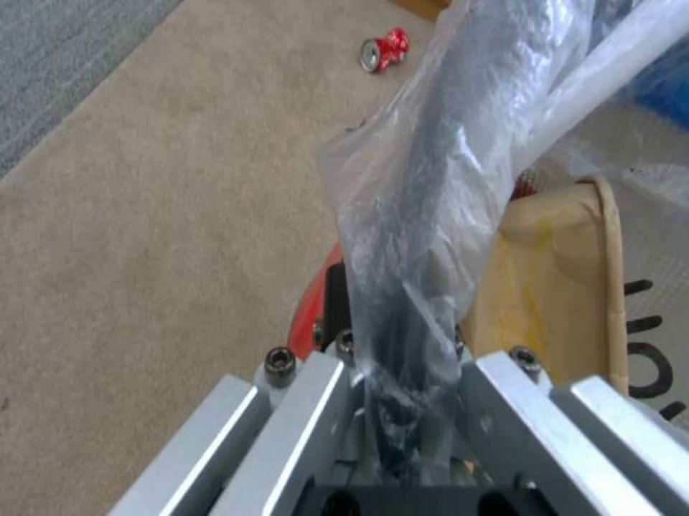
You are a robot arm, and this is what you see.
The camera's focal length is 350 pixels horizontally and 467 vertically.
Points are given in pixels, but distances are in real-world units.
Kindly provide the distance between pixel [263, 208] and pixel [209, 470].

50.3 centimeters.

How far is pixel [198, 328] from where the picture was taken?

43.6 centimeters.

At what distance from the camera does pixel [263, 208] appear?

55.0 centimeters.

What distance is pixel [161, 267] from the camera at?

46.1 centimeters.

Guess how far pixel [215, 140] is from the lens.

59.2 centimeters.

